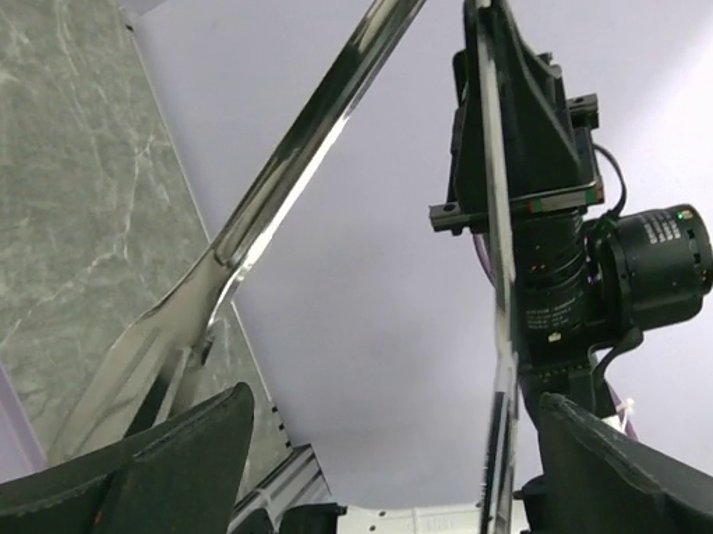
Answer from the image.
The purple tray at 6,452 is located 16.2 inches from the end effector's fingertips.
